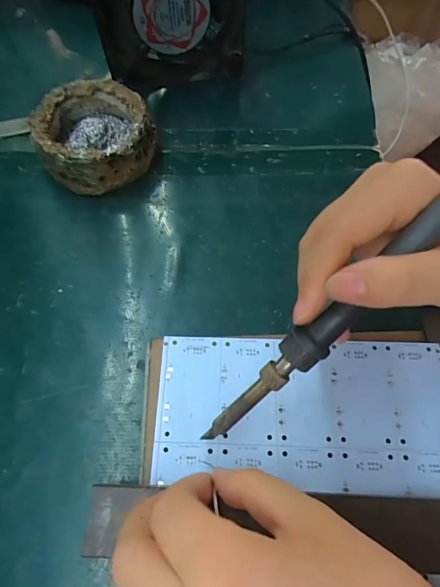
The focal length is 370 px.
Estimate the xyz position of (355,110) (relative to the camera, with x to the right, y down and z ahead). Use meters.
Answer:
(0.123, -0.165, 0.339)

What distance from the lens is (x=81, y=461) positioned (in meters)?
0.219

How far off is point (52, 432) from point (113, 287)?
0.101 metres

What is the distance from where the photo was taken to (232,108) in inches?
13.29

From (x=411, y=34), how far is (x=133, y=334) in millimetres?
792

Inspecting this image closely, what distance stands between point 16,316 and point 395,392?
248 millimetres

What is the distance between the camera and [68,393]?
23.5 cm

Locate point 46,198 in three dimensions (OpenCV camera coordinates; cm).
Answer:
(-13.6, -7.5, 29.5)

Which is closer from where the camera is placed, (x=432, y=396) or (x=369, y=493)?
(x=369, y=493)

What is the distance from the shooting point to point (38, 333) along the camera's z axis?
0.828 ft

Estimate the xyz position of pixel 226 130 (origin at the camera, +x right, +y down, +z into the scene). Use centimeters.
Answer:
(0.6, -14.3, 32.8)

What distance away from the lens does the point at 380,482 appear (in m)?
0.196

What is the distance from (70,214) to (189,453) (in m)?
0.198

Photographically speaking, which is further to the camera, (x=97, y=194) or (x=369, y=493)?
(x=97, y=194)

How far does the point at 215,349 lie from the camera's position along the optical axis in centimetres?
22.7

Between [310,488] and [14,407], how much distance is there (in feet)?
0.593

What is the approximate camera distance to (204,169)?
310 mm

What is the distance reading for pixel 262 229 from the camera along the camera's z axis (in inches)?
11.24

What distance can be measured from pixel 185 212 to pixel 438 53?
1.947 feet

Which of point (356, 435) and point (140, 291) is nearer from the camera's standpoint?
point (356, 435)

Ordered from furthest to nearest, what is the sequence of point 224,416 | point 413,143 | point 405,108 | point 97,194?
point 413,143, point 405,108, point 97,194, point 224,416

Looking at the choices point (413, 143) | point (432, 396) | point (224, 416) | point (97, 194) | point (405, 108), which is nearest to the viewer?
point (224, 416)

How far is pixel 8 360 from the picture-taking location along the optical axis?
24.4 cm
